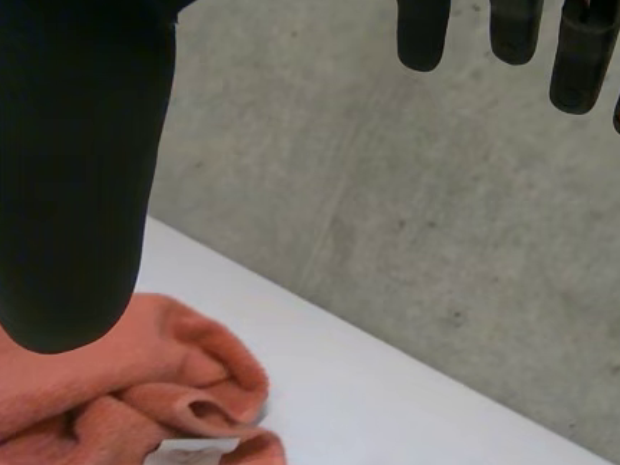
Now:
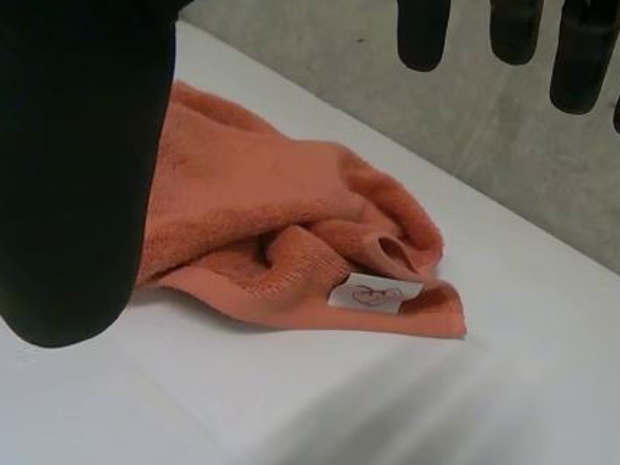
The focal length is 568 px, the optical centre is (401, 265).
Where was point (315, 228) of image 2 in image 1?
[126, 396]
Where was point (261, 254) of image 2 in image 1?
[68, 431]
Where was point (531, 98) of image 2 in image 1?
[360, 219]
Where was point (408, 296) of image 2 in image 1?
[226, 450]
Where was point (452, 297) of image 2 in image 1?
[274, 442]
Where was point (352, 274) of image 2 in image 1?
[164, 441]
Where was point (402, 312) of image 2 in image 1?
[223, 464]
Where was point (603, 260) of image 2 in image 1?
[437, 365]
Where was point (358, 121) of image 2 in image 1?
[199, 243]
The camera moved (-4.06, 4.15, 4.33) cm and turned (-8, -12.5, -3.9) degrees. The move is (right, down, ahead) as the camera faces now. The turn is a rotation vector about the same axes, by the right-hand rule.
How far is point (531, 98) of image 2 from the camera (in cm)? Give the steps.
Match in image 1: (360, 219)
Lens distortion: small
With the camera's turn undone = (360, 219) rotated by (8, 12.5, 3.9) degrees = (491, 138)
Parallax in x = 491 - 531 = -40 px
Pixels from centre = 491 - 401 = 90 px
Depth = (focal length * move right - pixels from centre * move ahead) / parallax = (568 * (-4.06) - 90 * 4.33) / (-40) = (-2306.08 - 389.7) / (-40) = -2695.78 / (-40) = 67.4 cm
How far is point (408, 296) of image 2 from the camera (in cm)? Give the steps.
Match in image 1: (226, 450)
Lens distortion: small
With the camera's turn undone = (226, 450) rotated by (8, 12.5, 3.9) degrees = (350, 352)
Parallax in x = 350 - 408 = -58 px
Pixels from centre = 350 - 401 = -51 px
Depth = (focal length * move right - pixels from centre * move ahead) / parallax = (568 * (-4.06) - (-51) * 4.33) / (-58) = (-2306.08 - (-220.83)) / (-58) = -2085.25 / (-58) = 36.0 cm
